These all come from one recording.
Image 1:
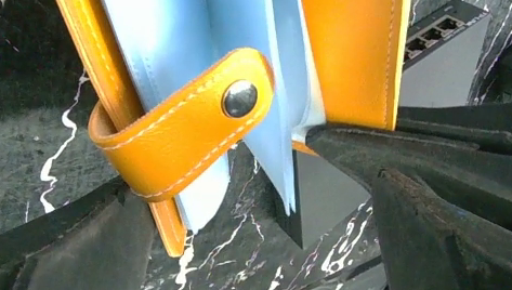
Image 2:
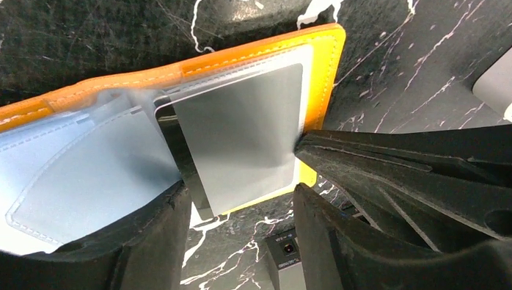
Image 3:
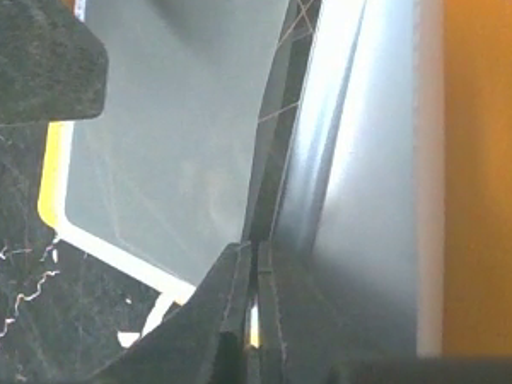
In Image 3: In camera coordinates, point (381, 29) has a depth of 12 centimetres.
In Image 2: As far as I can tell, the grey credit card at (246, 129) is 13 centimetres from the camera.
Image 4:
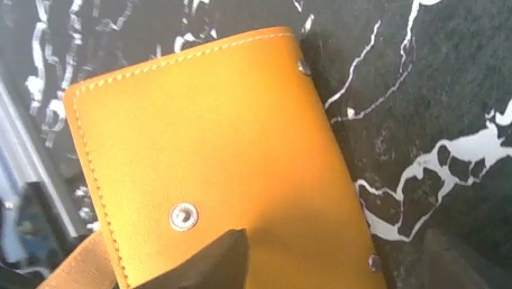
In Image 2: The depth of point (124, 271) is 7 centimetres.
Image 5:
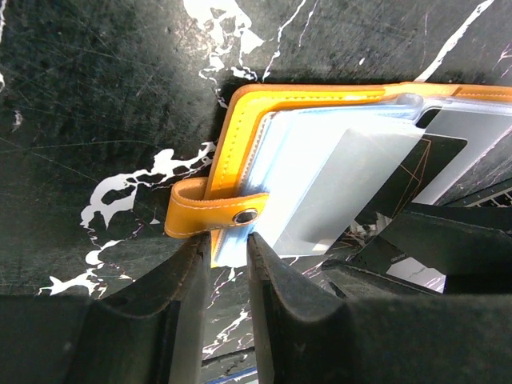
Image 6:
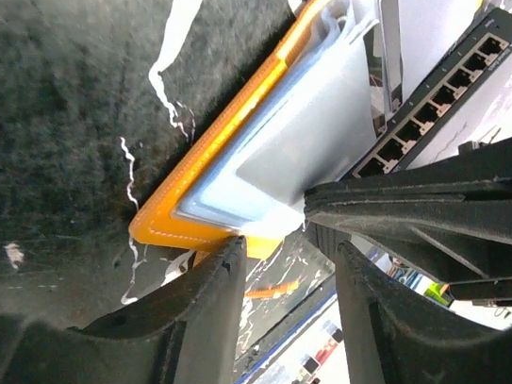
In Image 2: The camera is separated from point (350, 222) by 9 centimetres.
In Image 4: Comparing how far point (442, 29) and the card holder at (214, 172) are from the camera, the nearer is point (442, 29).
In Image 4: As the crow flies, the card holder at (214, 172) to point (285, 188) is 2 centimetres.
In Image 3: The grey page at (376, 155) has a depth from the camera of 12 centimetres.
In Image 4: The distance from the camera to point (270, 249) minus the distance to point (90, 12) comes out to -15 centimetres.
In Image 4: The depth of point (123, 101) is 16 centimetres.
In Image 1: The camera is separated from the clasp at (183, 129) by 10 centimetres.
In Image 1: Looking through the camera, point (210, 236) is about 27 centimetres away.
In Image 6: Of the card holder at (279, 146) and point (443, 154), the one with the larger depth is point (443, 154).
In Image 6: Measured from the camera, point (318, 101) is 12 centimetres away.
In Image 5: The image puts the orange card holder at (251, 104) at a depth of 10 centimetres.
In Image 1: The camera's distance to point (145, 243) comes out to 14 centimetres.
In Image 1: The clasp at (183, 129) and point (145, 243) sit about 5 centimetres from each other.
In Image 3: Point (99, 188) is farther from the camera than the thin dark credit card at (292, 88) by 3 centimetres.
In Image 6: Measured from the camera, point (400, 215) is 14 centimetres away.
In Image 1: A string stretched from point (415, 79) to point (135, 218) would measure 19 centimetres.
